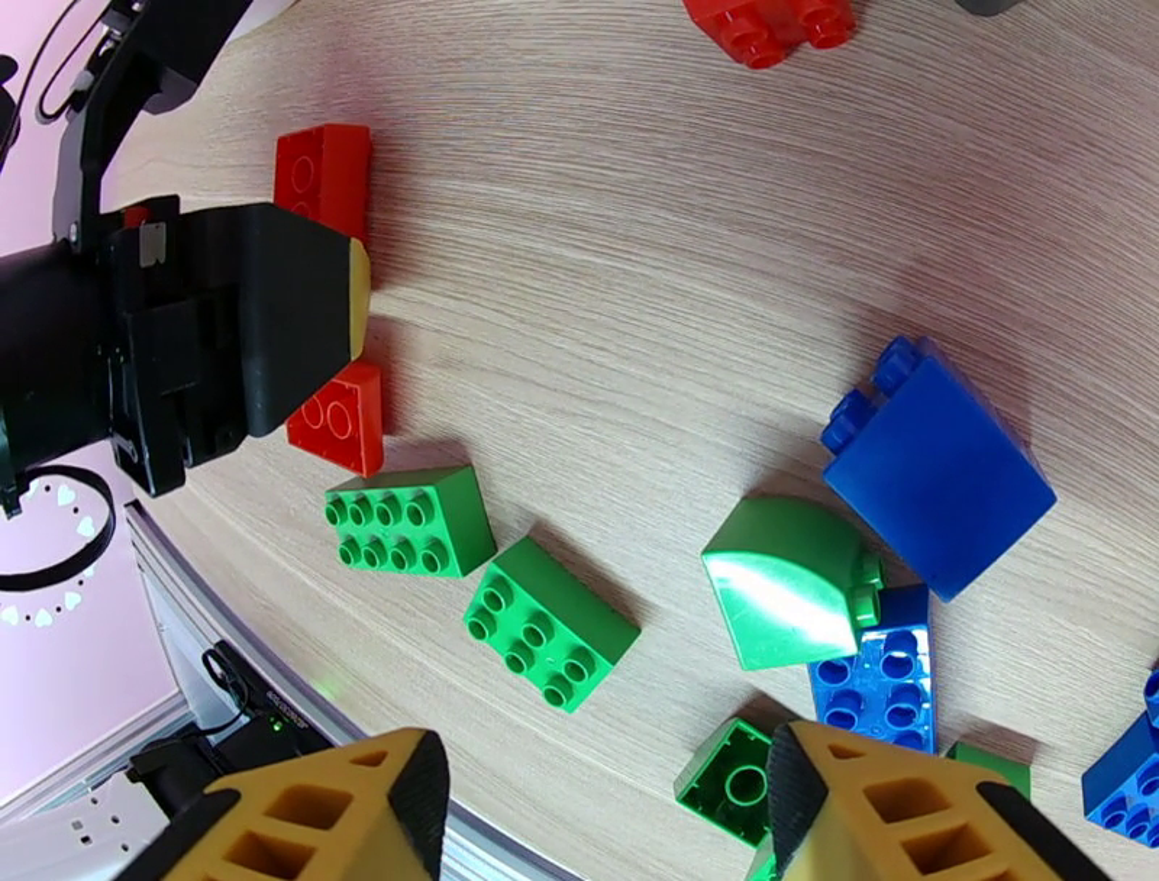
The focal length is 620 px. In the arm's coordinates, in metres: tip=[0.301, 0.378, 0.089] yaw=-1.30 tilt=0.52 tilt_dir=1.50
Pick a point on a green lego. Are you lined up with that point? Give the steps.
Green lego: at (557, 635)
Going straight down, the gripper lands at: (713, 618)
Offset right in the image ≈ -0.051 m
Offset up in the image ≈ -0.030 m
Image right, in the arm's axes = (cos(yaw), sin(yaw)) = (cos(-1.30), sin(-1.30)) = (0.267, -0.964)
Image up, in the arm's axes = (-sin(yaw), cos(yaw)) = (0.964, 0.267)
Move = offset right × image right + offset up × image up = -0.051 × (0.267, -0.964) + (-0.030) × (0.964, 0.267) = (-0.043, 0.041) m
Target = tip + move = (0.301, 0.378) + (-0.043, 0.041) = (0.258, 0.419) m
Length of the move = √((-0.043)² + 0.041²) = 0.059 m
Lined up (within 0.02 m)? 0.059 ≥ 0.02, so no
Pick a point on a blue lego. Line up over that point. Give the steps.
Blue lego: at (927, 462)
Going straight down, the gripper lands at: (713, 618)
Offset right in the image ≈ 0.041 m
Offset up in the image ≈ 0.042 m
Image right, in the arm's axes = (cos(yaw), sin(yaw)) = (cos(-1.30), sin(-1.30)) = (0.267, -0.964)
Image up, in the arm's axes = (-sin(yaw), cos(yaw)) = (0.964, 0.267)
Move = offset right × image right + offset up × image up = 0.041 × (0.267, -0.964) + 0.042 × (0.964, 0.267) = (0.051, -0.028) m
Target = tip + move = (0.301, 0.378) + (0.051, -0.028) = (0.352, 0.350) m
Length of the move = √(0.051² + (-0.028)²) = 0.058 m
Lined up before moving (within 0.02 m)? 0.058 ≥ 0.02, so no
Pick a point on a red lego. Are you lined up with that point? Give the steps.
Red lego: at (323, 163)
Going straight down, the gripper lands at: (713, 618)
Offset right in the image ≈ -0.131 m
Offset up in the image ≈ 0.114 m
Image right, in the arm's axes = (cos(yaw), sin(yaw)) = (cos(-1.30), sin(-1.30)) = (0.267, -0.964)
Image up, in the arm's axes = (-sin(yaw), cos(yaw)) = (0.964, 0.267)
Move = offset right × image right + offset up × image up = -0.131 × (0.267, -0.964) + 0.114 × (0.964, 0.267) = (0.075, 0.157) m
Target = tip + move = (0.301, 0.378) + (0.075, 0.157) = (0.376, 0.535) m
Length of the move = √(0.075² + 0.157²) = 0.174 m
Lined up (within 0.02 m)? 0.174 ≥ 0.02, so no
